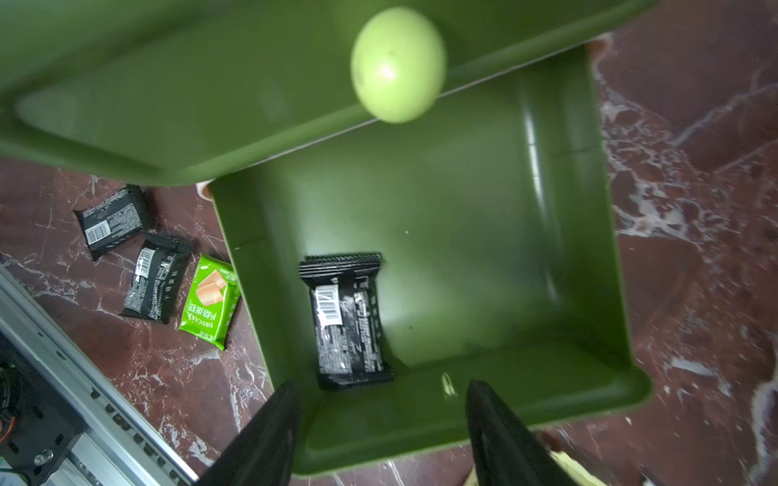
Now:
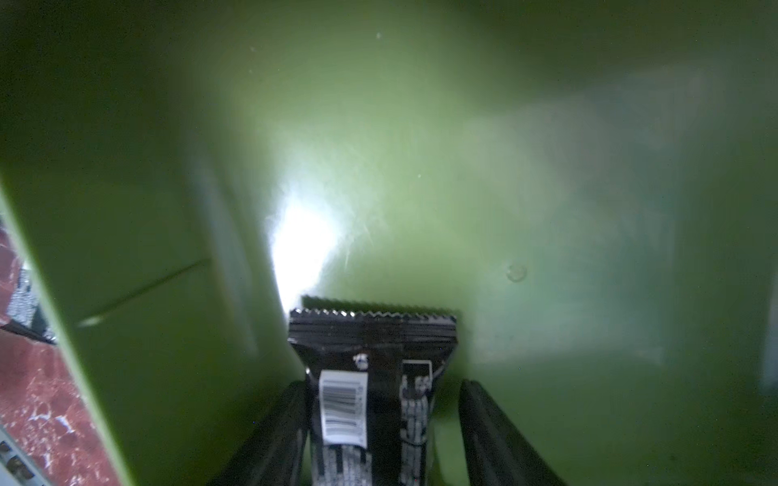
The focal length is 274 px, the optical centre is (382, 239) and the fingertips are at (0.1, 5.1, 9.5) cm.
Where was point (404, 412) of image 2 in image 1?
[356, 300]
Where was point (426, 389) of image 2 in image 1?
[365, 287]
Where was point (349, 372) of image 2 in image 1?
[329, 285]
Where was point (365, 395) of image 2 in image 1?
[337, 295]
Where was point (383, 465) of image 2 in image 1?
[351, 332]
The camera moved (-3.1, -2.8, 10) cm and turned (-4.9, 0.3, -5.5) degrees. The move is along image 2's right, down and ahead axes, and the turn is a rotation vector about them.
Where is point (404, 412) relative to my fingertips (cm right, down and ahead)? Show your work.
Match in image 1: (356, 300)
Lens distortion: small
Corrected for the turn = (356, 300) rotated by (4.9, -0.3, 5.5) degrees = (350, 273)
Disparity in y = 273 - 412 = -139 px
Pixels from centre = 273 - 239 = 34 px
Depth = (focal length × move down - pixels from centre × move ahead) / disparity = (274 × (-2.8) - 34 × 10) / (-139) = (-767.2 - 340) / (-139) = -1107.2 / (-139) = 8.0 cm
Right of the camera ≈ 0.6 cm
Down from the camera ≈ 4.7 cm
Offset = (right, down, depth) - fingertips = (0.6, 4.7, 8.0) - (0.1, 5.1, 9.5) = (0.5, -0.4, -1.5) cm
Between the fingers? yes
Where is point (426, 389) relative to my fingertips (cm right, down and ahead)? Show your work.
Match in image 1: (365, 287)
Lens distortion: small
Corrected for the turn = (365, 287) rotated by (4.9, -0.3, 5.5) degrees = (360, 261)
Disparity in y = 261 - 389 = -128 px
Pixels from centre = 261 - 239 = 22 px
Depth = (focal length × move down - pixels from centre × move ahead) / disparity = (274 × (-2.8) - 22 × 10) / (-128) = (-767.2 - 220) / (-128) = -987.2 / (-128) = 7.7 cm
Right of the camera ≈ 1.3 cm
Down from the camera ≈ 3.9 cm
Offset = (right, down, depth) - fingertips = (1.3, 3.9, 7.7) - (0.1, 5.1, 9.5) = (1.2, -1.2, -1.8) cm
Between the fingers? no
